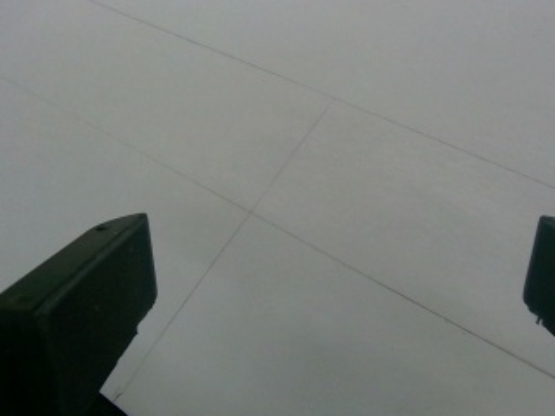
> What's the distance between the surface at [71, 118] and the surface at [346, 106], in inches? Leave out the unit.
7
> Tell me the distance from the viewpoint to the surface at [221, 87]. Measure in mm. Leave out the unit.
253
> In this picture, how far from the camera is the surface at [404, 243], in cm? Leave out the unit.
19
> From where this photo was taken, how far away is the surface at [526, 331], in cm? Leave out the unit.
16
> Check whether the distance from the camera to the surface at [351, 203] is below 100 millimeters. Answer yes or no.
no
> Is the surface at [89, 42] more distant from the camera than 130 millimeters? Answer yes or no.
yes
